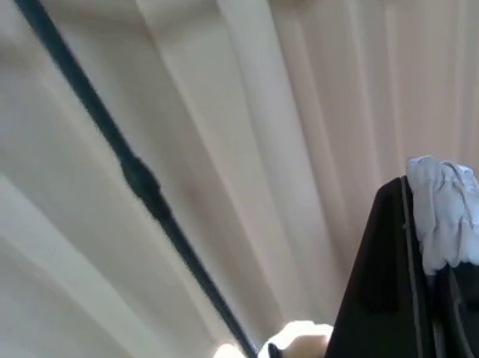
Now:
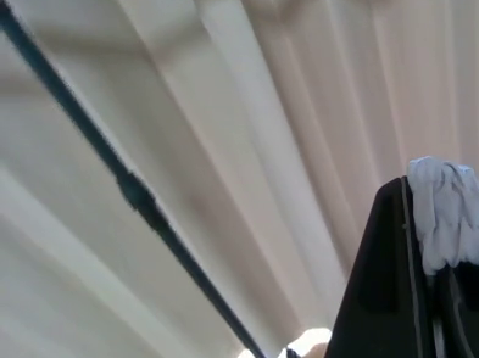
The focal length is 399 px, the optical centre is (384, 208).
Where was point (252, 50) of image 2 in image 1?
[269, 32]
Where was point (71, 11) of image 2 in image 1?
out of view
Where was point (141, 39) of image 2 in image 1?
[142, 11]
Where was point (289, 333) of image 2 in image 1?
[272, 326]
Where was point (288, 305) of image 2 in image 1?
[272, 297]
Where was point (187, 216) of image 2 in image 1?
[178, 204]
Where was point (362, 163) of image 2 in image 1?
[362, 155]
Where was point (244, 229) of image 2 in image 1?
[234, 219]
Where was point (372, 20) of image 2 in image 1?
[384, 9]
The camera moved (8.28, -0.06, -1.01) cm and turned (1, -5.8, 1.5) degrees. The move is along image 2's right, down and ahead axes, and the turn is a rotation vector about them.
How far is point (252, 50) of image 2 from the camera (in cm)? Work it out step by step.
Match in image 1: (269, 32)
Lens distortion: small
Corrected for the turn = (269, 32) rotated by (-1, 5.8, -1.5) degrees = (308, 47)
Disparity in x = 308 - 252 = 56 px
Pixels from centre = 308 - 384 = -76 px
Depth = (focal length * move right - pixels from centre * move ahead) / disparity = (399 * 8.28 - (-76) * (-1.01)) / 56 = (3303.72 - 76.76) / 56 = 3226.96 / 56 = 57.6 cm
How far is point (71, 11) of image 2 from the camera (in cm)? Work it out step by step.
Match in image 1: out of view, so can't triangulate
Depth by eye ≈ 53.3 cm
